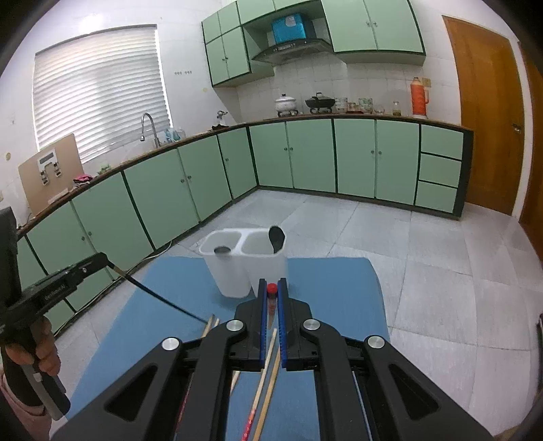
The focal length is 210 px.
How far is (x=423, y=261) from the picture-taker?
102.7 cm

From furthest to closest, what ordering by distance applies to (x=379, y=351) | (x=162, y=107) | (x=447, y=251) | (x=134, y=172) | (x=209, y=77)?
(x=209, y=77) → (x=162, y=107) → (x=134, y=172) → (x=447, y=251) → (x=379, y=351)

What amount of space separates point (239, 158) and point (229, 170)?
0.19 meters

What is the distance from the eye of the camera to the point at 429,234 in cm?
121.3

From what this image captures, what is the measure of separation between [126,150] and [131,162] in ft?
1.86

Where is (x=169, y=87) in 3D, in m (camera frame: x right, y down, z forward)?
(-1.108, -1.551, 1.657)

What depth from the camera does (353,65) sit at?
59.49 inches

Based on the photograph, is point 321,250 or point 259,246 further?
point 321,250

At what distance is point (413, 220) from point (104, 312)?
94.99 inches

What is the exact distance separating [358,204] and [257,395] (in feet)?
5.86

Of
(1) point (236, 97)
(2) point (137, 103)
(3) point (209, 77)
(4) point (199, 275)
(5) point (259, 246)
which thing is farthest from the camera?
(1) point (236, 97)

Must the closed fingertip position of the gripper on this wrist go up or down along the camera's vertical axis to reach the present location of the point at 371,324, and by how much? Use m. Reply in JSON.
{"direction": "down", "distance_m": 0.125}

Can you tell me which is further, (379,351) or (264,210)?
(264,210)

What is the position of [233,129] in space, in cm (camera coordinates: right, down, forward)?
(-38.2, -103.6, 191.8)

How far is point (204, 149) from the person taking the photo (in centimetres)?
168.2

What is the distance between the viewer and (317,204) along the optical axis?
1861mm

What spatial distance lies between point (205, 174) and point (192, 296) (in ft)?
5.00

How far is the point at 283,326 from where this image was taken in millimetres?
83

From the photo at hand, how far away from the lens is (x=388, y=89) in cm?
145.6

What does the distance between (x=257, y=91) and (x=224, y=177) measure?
1.37 metres

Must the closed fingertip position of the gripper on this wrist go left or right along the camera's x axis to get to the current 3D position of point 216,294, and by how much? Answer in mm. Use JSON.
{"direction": "left", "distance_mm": 122}

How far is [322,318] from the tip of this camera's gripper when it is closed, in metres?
0.26

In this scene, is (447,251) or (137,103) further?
(137,103)

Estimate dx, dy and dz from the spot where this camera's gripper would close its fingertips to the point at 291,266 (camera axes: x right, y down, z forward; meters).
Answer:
(0.044, 0.044, 0.341)

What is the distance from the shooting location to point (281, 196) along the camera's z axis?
2150mm

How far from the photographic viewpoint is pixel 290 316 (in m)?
0.09

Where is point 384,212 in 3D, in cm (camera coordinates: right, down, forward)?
(94.9, -15.5, 157.1)
